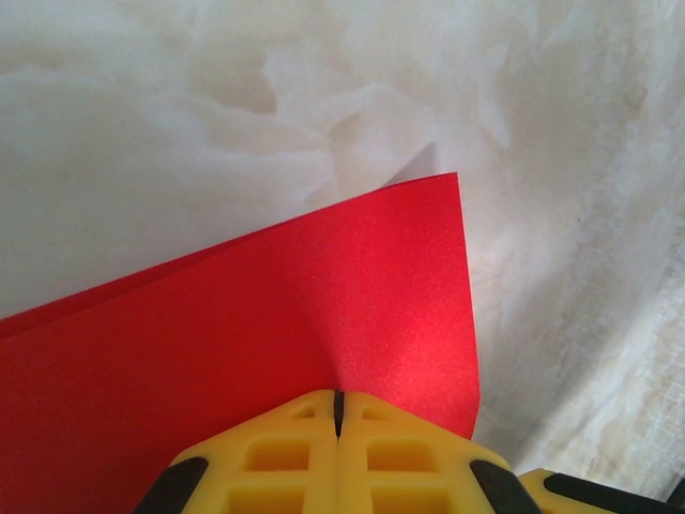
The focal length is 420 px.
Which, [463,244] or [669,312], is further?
[669,312]

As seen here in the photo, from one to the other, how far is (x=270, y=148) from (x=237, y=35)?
0.018 m

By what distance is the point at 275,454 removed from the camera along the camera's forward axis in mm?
72

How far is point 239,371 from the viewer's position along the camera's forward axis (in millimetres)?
77

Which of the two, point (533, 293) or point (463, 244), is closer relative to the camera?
point (463, 244)

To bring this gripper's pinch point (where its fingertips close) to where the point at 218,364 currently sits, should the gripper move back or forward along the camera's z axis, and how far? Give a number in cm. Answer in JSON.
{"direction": "back", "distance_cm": 1.9}

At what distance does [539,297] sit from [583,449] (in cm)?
12.1

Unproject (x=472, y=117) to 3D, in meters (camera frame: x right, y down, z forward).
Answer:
(0.033, -0.034, 0.100)

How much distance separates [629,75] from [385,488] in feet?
0.518

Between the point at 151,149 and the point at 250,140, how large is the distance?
16 mm

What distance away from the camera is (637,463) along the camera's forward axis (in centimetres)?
28.3

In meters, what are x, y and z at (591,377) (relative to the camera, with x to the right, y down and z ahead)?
(0.117, 0.053, 0.190)

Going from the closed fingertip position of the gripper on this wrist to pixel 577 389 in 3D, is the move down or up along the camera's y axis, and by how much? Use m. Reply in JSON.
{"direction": "down", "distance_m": 0.022}

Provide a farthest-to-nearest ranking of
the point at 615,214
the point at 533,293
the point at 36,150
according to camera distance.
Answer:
the point at 615,214
the point at 533,293
the point at 36,150

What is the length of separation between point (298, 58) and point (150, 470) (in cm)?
7.5

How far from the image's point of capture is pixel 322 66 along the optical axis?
0.242ft

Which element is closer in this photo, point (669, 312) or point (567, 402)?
point (567, 402)

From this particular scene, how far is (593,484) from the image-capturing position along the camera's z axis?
0.115 meters

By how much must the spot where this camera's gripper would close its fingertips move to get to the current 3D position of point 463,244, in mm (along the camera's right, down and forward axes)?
(32, -38, 13)

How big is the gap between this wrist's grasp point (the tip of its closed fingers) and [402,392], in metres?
0.021

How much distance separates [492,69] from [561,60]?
0.032 m

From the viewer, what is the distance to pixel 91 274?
0.060 meters

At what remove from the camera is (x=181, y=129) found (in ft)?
0.205

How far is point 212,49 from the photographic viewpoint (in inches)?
2.45

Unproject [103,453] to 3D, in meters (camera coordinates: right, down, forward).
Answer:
(-0.037, 0.031, 0.067)

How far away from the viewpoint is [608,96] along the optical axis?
13.7 cm

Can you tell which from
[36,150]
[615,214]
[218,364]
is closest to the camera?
[36,150]
